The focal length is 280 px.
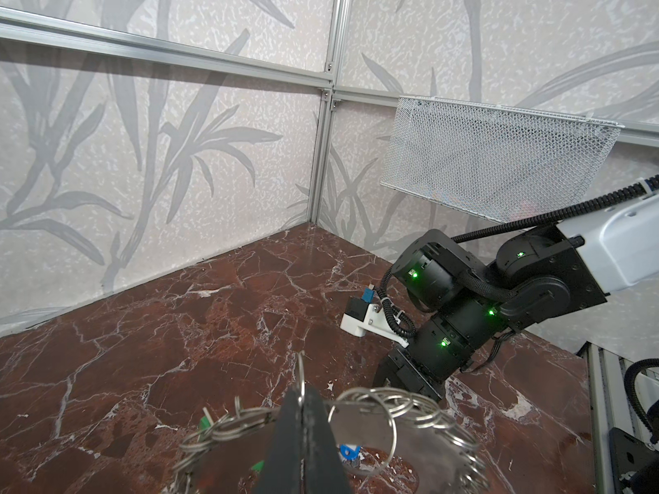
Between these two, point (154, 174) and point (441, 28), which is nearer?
point (154, 174)

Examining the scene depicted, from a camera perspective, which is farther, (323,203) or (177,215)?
(323,203)

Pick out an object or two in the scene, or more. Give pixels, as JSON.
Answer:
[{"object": "keyring", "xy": [351, 452]}]

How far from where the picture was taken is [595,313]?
0.606 m

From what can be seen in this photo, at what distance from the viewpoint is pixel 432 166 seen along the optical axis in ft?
2.225

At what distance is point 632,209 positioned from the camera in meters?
0.249

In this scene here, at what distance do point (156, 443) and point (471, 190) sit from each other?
2.286 feet

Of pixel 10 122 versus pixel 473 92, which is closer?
pixel 10 122

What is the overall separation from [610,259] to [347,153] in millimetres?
665

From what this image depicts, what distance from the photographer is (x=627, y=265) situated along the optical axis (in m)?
0.247

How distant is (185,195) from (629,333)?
91.6cm

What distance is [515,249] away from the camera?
0.293 metres

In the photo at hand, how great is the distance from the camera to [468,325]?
0.310 metres

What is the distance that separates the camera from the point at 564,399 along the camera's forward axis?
48.6 cm

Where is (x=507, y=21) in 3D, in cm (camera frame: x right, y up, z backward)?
(33.2, 39.9, -55.9)

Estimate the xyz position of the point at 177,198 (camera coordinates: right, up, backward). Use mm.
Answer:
(-326, 97, -563)

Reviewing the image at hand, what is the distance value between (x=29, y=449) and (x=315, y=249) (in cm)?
59.9

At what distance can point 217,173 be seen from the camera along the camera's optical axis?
0.620m
